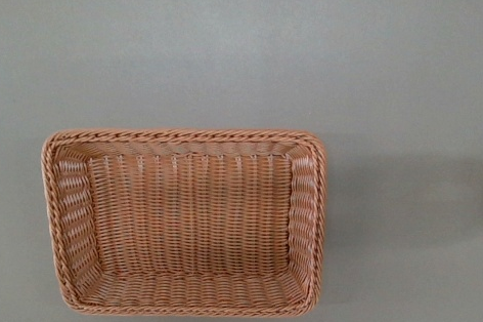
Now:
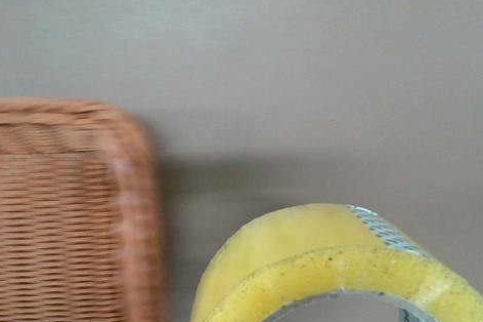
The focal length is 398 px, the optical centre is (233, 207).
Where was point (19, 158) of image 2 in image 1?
[243, 158]
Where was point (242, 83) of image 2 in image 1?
[362, 117]
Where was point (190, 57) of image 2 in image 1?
[336, 105]
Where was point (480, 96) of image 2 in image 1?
out of view
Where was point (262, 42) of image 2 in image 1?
[374, 96]
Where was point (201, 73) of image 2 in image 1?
[341, 112]
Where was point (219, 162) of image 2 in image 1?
[348, 160]
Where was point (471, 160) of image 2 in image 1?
out of view
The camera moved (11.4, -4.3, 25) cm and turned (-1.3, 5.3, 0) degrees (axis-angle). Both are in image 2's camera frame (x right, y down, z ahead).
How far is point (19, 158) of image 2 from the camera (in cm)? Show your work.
Same point in image 1: (243, 158)
Lens distortion: small
Corrected for the turn = (243, 158) rotated by (1.3, -5.3, 0) degrees = (206, 149)
Shift in x = 206 - 19 = 187 px
Pixels from centre = 206 - 233 = -27 px
Depth = (focal length * move right - pixels from centre * move ahead) / shift = (398 * 11.4 - (-27) * 25) / 187 = (4537.2 - (-675)) / 187 = 5212.2 / 187 = 27.9 cm
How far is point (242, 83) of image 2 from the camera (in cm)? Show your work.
Same point in image 1: (362, 117)
Lens distortion: small
Corrected for the turn = (362, 117) rotated by (1.3, -5.3, 0) degrees = (323, 110)
Shift in x = 323 - 242 = 81 px
Pixels from centre = 323 - 233 = 90 px
Depth = (focal length * move right - pixels from centre * move ahead) / shift = (398 * 11.4 - 90 * 25) / 81 = (4537.2 - 2250) / 81 = 2287.2 / 81 = 28.2 cm
